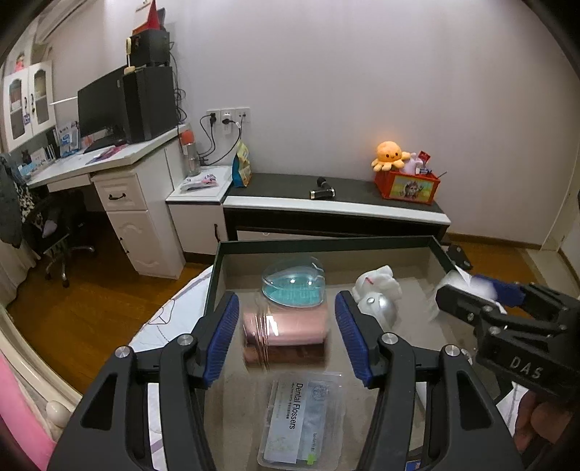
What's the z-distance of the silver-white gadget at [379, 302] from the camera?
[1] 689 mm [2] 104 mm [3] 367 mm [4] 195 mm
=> 4
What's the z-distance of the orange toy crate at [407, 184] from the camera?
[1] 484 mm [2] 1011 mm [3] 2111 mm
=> 2
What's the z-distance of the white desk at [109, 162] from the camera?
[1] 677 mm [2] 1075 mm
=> 1
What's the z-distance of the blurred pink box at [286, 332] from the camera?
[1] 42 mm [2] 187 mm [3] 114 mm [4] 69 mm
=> 3
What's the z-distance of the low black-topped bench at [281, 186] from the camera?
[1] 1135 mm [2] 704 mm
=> 1
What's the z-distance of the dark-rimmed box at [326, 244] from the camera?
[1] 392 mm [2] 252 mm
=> 2
